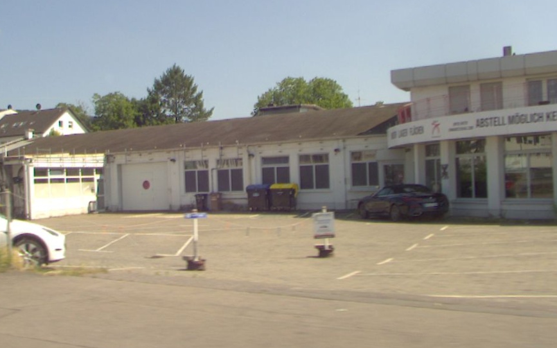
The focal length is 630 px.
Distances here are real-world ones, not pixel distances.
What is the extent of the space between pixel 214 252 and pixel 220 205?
63.4 feet

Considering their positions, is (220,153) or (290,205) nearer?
(290,205)

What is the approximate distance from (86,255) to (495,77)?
21.6 metres

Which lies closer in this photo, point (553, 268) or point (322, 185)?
point (553, 268)

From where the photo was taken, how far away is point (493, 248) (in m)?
16.2

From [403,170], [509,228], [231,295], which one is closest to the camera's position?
[231,295]

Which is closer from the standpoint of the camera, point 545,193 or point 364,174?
point 545,193

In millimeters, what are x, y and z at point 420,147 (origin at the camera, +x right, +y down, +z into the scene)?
(5963, -1062, 28655)

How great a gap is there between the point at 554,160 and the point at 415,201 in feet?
15.3

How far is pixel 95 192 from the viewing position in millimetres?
38910

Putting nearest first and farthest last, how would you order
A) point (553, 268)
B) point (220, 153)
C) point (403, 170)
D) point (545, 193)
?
point (553, 268) < point (545, 193) < point (403, 170) < point (220, 153)

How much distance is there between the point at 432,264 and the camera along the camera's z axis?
45.7ft

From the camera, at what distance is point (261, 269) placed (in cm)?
1286

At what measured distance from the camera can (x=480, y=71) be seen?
31.1 metres

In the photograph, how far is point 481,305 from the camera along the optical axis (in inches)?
322

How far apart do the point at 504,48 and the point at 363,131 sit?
8.50m

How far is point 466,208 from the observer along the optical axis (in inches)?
1023

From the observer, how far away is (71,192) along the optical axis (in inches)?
1450

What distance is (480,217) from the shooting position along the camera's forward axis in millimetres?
25448

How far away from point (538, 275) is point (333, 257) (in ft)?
15.6

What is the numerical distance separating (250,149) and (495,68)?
12983 millimetres

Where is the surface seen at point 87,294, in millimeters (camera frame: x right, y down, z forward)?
(-2456, 1486, 7800)

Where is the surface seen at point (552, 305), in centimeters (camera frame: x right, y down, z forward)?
(352, 166, 893)
